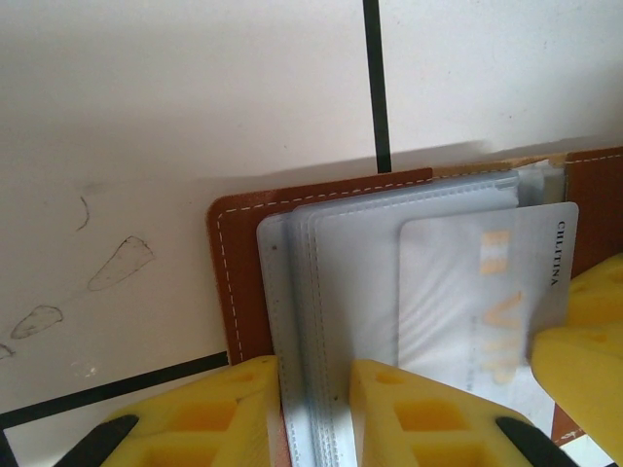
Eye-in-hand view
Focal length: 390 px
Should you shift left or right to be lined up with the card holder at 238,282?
left
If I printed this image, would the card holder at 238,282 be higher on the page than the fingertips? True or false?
True
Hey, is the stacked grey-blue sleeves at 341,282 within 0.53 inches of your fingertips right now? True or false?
False
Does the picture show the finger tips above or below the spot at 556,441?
Above
